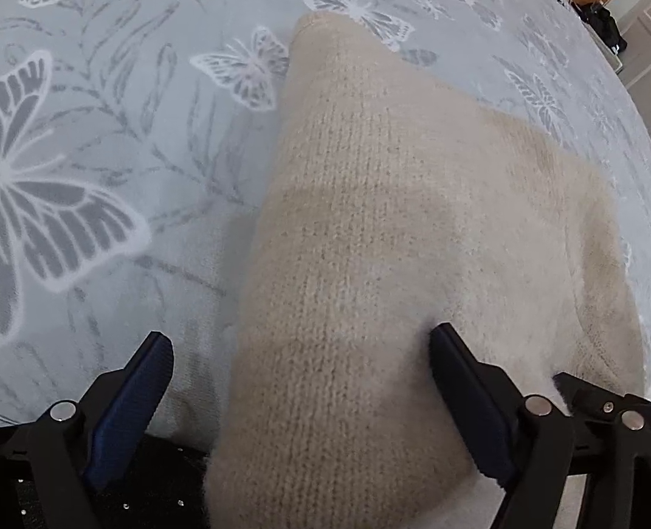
Say the depth of the grey plush bedspread at (66, 36). Measure in centimetres. Format: JSON

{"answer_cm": 15.8}

Say the depth of the point at (207, 418). Measure in centimetres. Format: JSON

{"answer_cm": 13.7}

Say the depth of the point at (3, 160). Measure in centimetres. Format: JSON

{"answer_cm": 12.6}

Say the depth of the point at (272, 253). Measure in centimetres. Format: JSON

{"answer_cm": 12.2}

Say the depth of the point at (421, 434). Measure in centimetres. Format: JSON

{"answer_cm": 10.1}

Say the depth of the point at (501, 372). Measure in centimetres. Format: JSON

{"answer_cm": 9.1}

Distance from camera to the point at (337, 402): does it exceed 4 cm? Format: JSON

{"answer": true}

